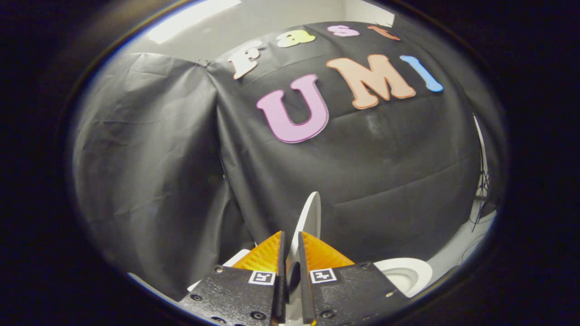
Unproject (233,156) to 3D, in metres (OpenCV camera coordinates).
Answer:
(-0.277, -0.050, 0.626)

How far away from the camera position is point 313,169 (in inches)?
21.47

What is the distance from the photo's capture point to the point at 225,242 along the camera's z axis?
436 mm

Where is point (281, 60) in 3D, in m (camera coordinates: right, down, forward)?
(-0.073, -0.682, 0.599)

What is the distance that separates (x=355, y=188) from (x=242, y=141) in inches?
21.34

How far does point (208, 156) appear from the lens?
22.57 inches

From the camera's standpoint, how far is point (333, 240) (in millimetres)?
508

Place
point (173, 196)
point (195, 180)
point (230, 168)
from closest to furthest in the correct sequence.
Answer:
1. point (173, 196)
2. point (195, 180)
3. point (230, 168)

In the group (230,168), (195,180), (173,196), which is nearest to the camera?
(173,196)

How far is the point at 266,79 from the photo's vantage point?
0.632m

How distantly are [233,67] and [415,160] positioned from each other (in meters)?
1.266

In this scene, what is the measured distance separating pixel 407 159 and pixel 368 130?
0.209 metres

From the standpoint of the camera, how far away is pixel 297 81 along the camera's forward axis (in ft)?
1.847

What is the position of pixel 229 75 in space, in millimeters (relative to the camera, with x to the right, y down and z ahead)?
(-463, -743, 756)

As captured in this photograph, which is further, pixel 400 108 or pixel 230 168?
pixel 230 168

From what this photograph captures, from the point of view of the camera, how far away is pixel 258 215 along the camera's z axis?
0.578 metres

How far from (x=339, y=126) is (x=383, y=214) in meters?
0.427

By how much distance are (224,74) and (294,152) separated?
0.918 metres

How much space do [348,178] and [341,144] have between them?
0.472ft

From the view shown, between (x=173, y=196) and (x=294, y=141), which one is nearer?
(x=173, y=196)

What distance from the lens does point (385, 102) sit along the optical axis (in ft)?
1.478

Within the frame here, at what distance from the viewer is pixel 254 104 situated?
663 mm

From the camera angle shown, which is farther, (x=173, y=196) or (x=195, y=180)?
(x=195, y=180)
